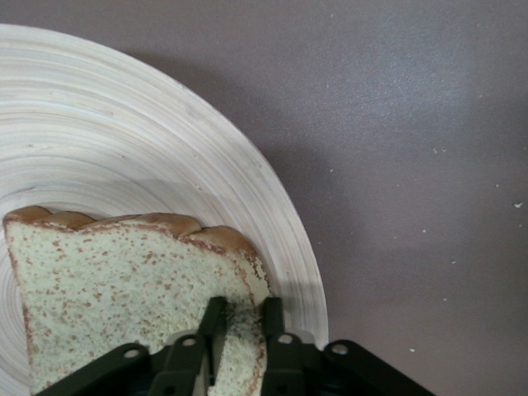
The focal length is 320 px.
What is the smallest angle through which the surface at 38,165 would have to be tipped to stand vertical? About 73 deg.
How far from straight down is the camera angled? About 11 deg.
